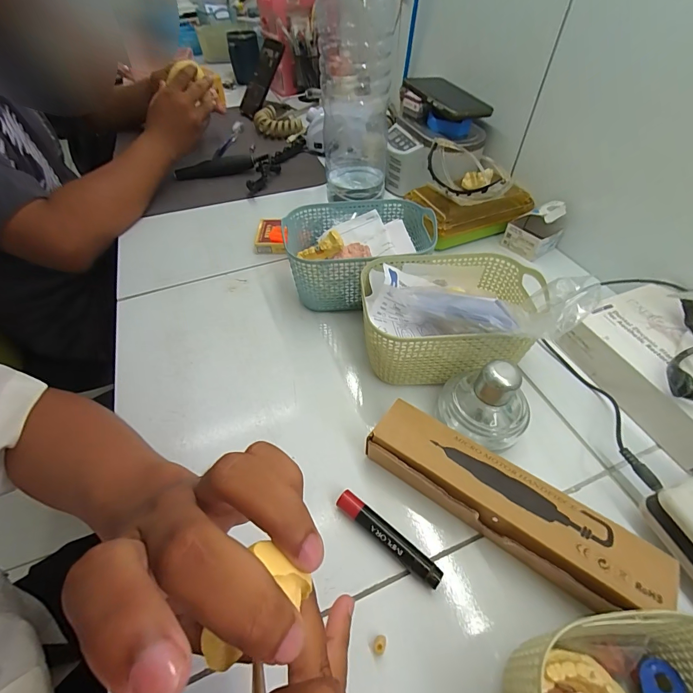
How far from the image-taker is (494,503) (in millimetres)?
253

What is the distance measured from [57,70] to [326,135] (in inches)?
36.92

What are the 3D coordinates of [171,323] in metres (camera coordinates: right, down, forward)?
(-0.217, -0.028, 0.436)

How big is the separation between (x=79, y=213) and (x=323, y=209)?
366 millimetres

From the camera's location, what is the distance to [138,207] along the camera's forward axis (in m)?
0.570

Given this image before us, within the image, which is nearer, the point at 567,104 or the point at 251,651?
the point at 251,651

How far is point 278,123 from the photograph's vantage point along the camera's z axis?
76.2 centimetres

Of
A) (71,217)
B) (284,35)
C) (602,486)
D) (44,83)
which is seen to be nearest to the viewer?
(602,486)

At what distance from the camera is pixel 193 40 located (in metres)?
1.339

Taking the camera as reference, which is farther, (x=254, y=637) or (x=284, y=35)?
(x=284, y=35)

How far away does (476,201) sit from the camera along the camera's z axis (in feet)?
1.624

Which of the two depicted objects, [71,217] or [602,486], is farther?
[71,217]

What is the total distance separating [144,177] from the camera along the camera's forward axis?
58.5 cm

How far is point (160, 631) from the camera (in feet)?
0.278

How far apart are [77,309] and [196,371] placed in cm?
47.9

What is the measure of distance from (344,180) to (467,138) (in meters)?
0.215

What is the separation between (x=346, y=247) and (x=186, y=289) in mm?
224

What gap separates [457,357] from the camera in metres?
0.322

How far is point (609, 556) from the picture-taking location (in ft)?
0.762

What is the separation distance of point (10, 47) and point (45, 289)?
2.807 ft

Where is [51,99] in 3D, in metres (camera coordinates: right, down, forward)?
(-0.880, -0.737, 1.051)

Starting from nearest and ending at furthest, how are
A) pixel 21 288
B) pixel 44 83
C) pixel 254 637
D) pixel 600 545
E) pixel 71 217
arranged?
1. pixel 254 637
2. pixel 600 545
3. pixel 71 217
4. pixel 21 288
5. pixel 44 83

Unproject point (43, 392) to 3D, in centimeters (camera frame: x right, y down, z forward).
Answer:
(-26.8, 4.1, 31.1)
